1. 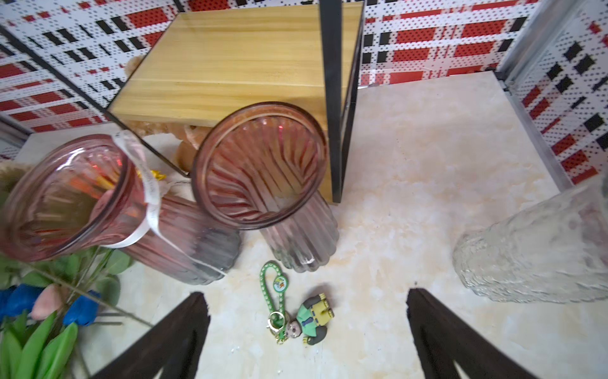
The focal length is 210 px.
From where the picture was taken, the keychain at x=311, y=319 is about 10.7 inches away.
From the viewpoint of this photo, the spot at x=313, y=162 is 5.9 inches away.
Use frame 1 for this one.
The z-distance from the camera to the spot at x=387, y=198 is 13.6 inches.
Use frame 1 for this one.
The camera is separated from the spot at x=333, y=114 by 6.9 inches.
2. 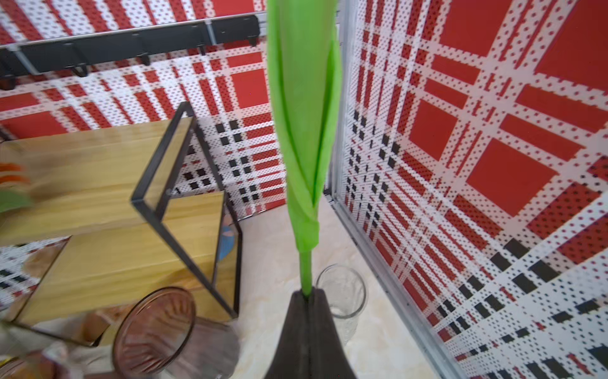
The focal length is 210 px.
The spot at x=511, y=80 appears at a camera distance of 8.9 inches.
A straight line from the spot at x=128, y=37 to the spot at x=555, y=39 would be 19.8 inches long.
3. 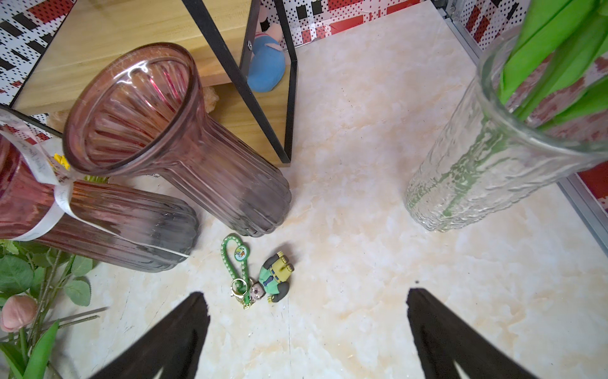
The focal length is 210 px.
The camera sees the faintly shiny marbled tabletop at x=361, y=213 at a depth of 11.6 inches.
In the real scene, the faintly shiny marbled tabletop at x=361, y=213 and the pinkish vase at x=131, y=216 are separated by 11.1 inches, point to point.
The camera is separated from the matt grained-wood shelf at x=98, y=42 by 10.0 inches.
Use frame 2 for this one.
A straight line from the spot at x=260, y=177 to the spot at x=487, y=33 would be 21.1 inches long.
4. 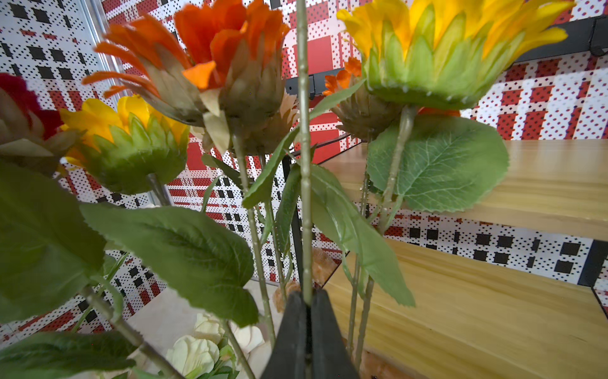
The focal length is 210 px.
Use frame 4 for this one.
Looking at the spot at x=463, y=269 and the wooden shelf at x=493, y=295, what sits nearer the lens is the wooden shelf at x=493, y=295.
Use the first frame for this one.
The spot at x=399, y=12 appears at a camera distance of 14.7 inches.
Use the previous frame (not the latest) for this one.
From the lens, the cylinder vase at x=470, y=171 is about 5.7 inches away.
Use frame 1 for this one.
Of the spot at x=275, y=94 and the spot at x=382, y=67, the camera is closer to the spot at x=275, y=94.
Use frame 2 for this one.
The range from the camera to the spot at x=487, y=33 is 9.2 inches.
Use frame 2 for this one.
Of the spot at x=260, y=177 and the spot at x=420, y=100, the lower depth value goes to the spot at x=420, y=100.
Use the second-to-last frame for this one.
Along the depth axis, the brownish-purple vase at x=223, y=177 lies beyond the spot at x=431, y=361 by 4.2 inches.
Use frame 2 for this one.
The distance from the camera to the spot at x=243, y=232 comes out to 24.5 inches.
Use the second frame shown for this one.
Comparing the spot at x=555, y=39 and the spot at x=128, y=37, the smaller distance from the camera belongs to the spot at x=555, y=39.
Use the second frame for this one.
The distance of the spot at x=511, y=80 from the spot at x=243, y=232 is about 24.0 inches.
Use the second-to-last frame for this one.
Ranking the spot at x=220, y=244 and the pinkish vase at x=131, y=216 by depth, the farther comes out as the spot at x=220, y=244.
